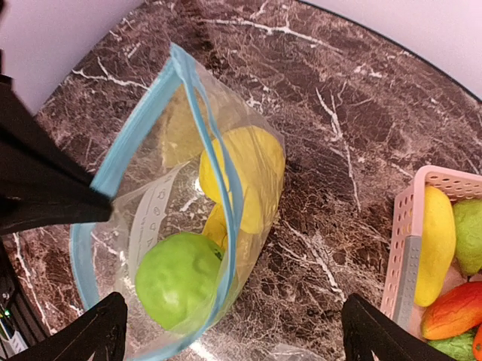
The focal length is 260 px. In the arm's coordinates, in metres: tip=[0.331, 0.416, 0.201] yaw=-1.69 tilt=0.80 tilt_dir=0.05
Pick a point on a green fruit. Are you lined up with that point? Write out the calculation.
Green fruit: pixel (176, 276)
Where the gripper would land if lowered vertically: (263, 283)
Offset right in the picture ~ -0.049 m
Offset up in the picture ~ 0.011 m
Picture right, in the arm's axes = (cos(yaw), sin(yaw)) = (cos(-1.69), sin(-1.69)) = (-0.119, -0.993)
Picture up, in the arm's axes = (-sin(yaw), cos(yaw)) = (0.993, -0.119)
Move = offset right * picture right + offset up * picture up = -0.049 * (-0.119, -0.993) + 0.011 * (0.993, -0.119) = (0.017, 0.047) m
New position = tip + move = (0.331, 0.416) + (0.017, 0.047) = (0.348, 0.463) m
Distance to move = sqrt(0.017**2 + 0.047**2) = 0.050 m
Lined up (within 0.02 m)? 0.050 >= 0.02, so no
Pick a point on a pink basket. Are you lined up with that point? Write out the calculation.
Pink basket: pixel (457, 184)
Where the gripper would land if lowered vertically: (263, 283)
Offset right in the picture ~ 0.205 m
Offset up in the picture ~ 0.077 m
Picture right, in the arm's axes = (cos(yaw), sin(yaw)) = (cos(-1.69), sin(-1.69)) = (-0.119, -0.993)
Picture up, in the arm's axes = (-sin(yaw), cos(yaw)) = (0.993, -0.119)
Move = offset right * picture right + offset up * picture up = 0.205 * (-0.119, -0.993) + 0.077 * (0.993, -0.119) = (0.052, -0.213) m
New position = tip + move = (0.331, 0.416) + (0.052, -0.213) = (0.383, 0.203) m
Distance to move = sqrt(0.052**2 + (-0.213)**2) = 0.219 m
Lined up (within 0.02 m)? 0.219 >= 0.02, so no
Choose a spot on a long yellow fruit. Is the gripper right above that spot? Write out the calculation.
Long yellow fruit: pixel (437, 252)
Where the gripper would land if lowered vertically: (263, 283)
Offset right in the picture ~ 0.165 m
Offset up in the picture ~ 0.016 m
Picture right, in the arm's axes = (cos(yaw), sin(yaw)) = (cos(-1.69), sin(-1.69)) = (-0.119, -0.993)
Picture up, in the arm's axes = (-sin(yaw), cos(yaw)) = (0.993, -0.119)
Move = offset right * picture right + offset up * picture up = 0.165 * (-0.119, -0.993) + 0.016 * (0.993, -0.119) = (-0.004, -0.166) m
New position = tip + move = (0.331, 0.416) + (-0.004, -0.166) = (0.327, 0.250) m
Distance to move = sqrt((-0.004)**2 + (-0.166)**2) = 0.166 m
Lined up (within 0.02 m)? 0.166 >= 0.02, so no
